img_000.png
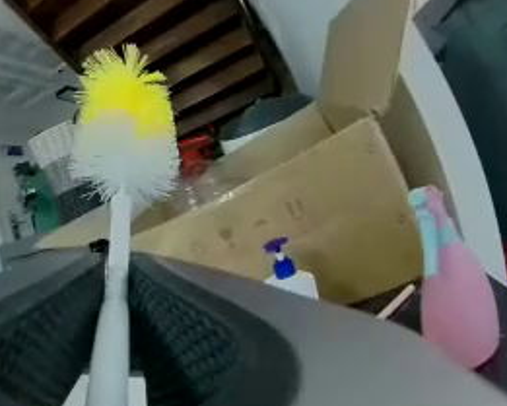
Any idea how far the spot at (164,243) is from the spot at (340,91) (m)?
0.51
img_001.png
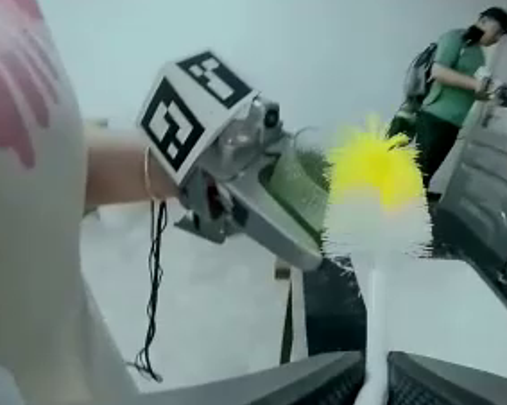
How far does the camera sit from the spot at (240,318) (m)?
1.35
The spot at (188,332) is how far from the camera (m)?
1.31
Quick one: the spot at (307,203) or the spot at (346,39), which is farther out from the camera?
spot at (346,39)
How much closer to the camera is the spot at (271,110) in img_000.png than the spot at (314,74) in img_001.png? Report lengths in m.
0.70
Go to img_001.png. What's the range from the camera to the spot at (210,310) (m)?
1.41
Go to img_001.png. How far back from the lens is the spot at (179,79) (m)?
0.18
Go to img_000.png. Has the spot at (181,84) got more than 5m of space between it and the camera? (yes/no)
No.
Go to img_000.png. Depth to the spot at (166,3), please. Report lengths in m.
1.56
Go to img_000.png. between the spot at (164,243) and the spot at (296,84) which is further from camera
spot at (296,84)
